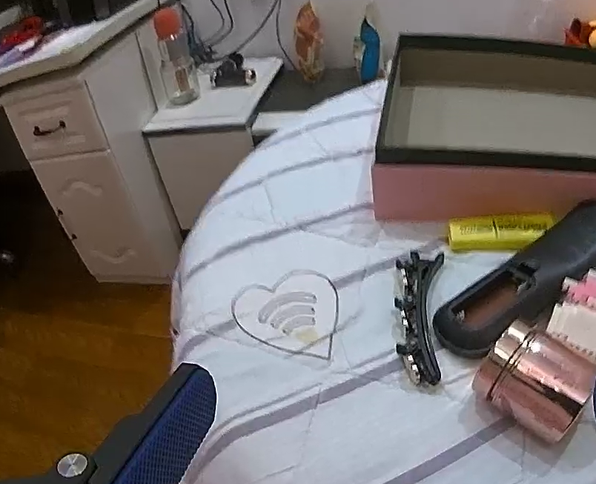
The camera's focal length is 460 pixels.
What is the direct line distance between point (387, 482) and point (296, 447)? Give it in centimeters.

4.8

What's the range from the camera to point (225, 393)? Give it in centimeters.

24.3

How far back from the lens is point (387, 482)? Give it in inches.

7.4

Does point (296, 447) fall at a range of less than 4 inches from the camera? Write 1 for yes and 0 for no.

0

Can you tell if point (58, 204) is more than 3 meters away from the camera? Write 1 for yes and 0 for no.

0

